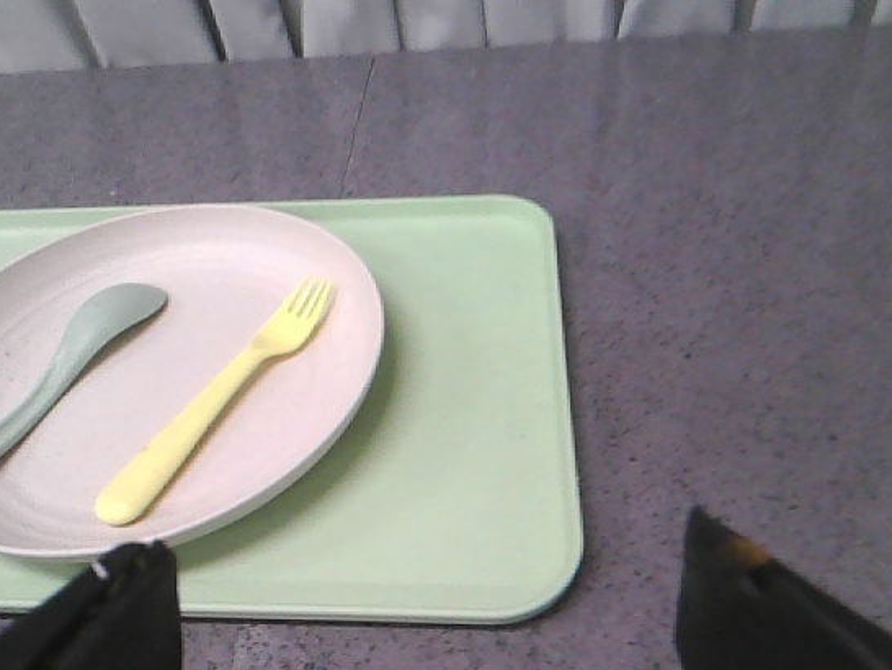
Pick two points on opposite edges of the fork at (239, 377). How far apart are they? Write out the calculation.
Real span ≈ 16.2 cm
Edge pixels: (104, 520), (331, 282)
Span in pixels = √((331 - 104)² + (520 - 282)²) = 329 px
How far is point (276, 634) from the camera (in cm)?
29.9
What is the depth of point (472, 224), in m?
0.465
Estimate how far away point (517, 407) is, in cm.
36.3
